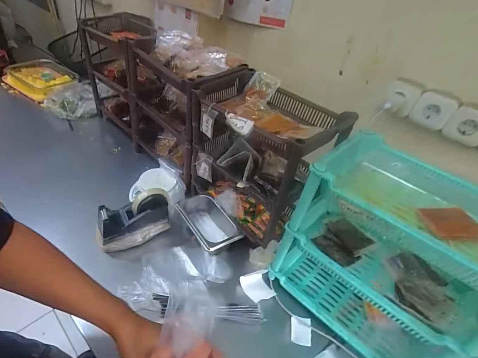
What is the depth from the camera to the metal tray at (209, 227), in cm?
69.1
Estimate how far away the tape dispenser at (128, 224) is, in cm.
63.4
